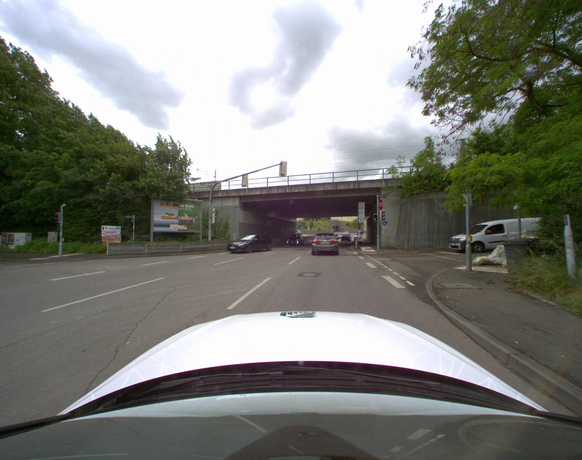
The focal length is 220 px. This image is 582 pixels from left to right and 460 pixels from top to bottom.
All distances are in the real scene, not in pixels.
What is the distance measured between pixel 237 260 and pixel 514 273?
1054cm

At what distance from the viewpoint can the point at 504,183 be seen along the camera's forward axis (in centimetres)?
587

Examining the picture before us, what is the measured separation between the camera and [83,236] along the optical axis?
59.6 feet

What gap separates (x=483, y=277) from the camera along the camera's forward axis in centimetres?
637

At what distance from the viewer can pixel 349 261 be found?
1099 cm

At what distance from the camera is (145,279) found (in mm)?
7095

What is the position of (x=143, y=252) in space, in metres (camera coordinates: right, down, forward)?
(-10.39, 1.61, 14.91)

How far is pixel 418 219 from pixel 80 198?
26419 mm

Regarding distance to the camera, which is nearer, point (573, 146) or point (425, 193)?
point (573, 146)

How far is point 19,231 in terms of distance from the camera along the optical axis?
21141mm

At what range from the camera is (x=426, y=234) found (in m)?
16.3

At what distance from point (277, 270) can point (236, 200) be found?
55.7 ft

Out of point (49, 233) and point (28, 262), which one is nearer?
point (28, 262)

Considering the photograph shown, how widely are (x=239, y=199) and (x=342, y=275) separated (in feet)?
61.7

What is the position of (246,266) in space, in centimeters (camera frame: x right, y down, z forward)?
(-212, 163, 952)

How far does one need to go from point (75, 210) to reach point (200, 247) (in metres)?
10.6

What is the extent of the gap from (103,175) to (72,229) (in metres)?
5.63

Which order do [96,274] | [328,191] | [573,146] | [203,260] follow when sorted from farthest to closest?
[328,191]
[203,260]
[96,274]
[573,146]

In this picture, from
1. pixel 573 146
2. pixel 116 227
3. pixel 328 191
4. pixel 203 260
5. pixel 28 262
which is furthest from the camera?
pixel 328 191

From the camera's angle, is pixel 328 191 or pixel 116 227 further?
pixel 328 191

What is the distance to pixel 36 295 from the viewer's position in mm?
5385

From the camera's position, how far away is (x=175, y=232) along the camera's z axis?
18514 millimetres

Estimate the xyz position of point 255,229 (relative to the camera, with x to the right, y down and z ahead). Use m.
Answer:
(-5.05, 0.05, 27.54)
